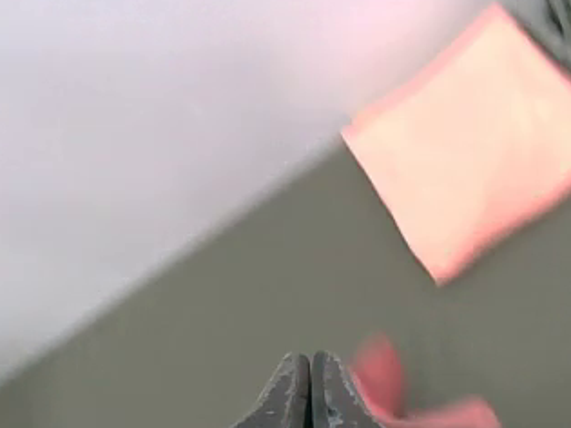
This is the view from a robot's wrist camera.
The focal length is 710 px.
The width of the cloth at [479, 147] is 22.5 centimeters.
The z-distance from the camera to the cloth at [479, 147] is 73.7 centimeters.
